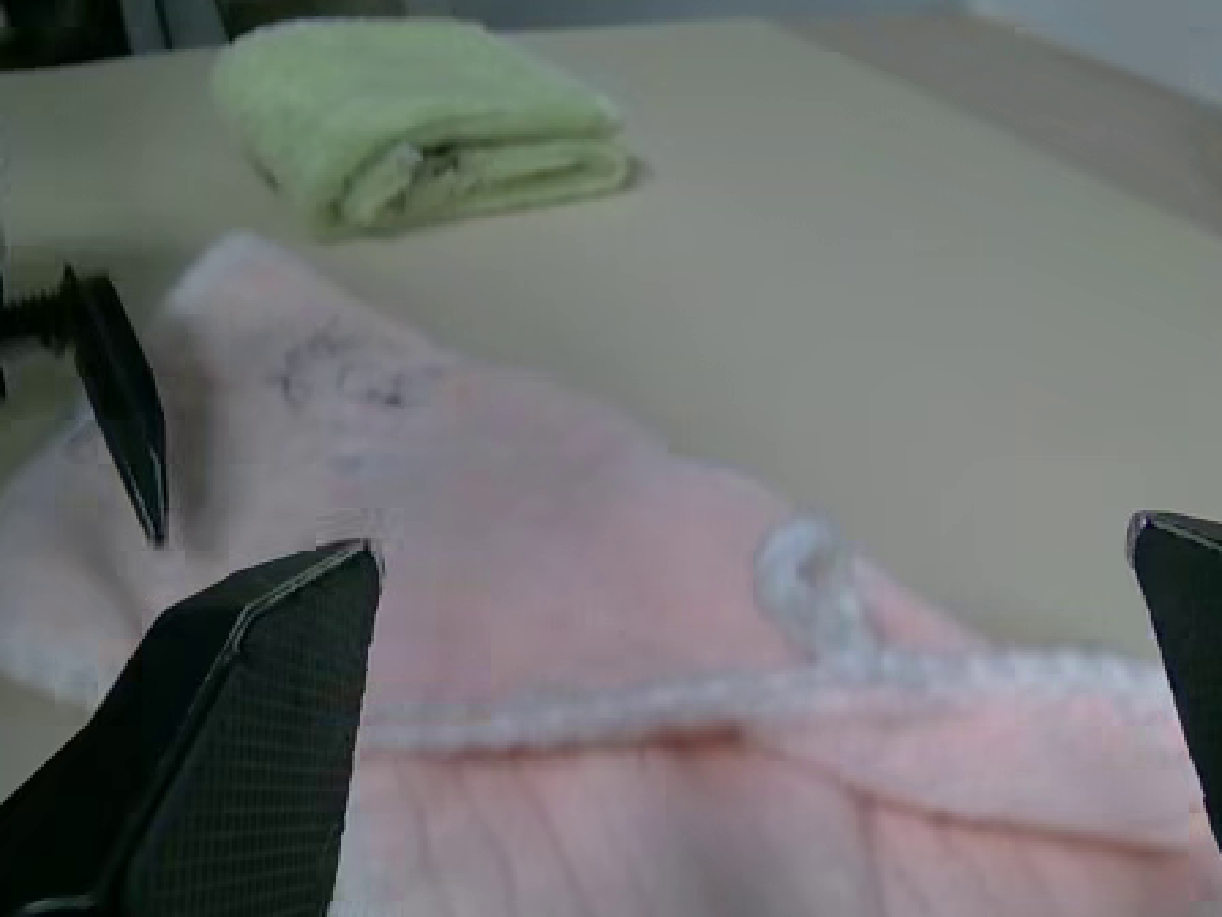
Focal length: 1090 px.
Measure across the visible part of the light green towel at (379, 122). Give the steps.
Real span: about 15.5 cm
Opposite edges: (245, 134), (606, 102)
Span in the image = sqrt((606 - 245)^2 + (134 - 102)^2) = 362 px
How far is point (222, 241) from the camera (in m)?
0.431
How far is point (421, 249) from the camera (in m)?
0.436
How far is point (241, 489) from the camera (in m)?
0.298
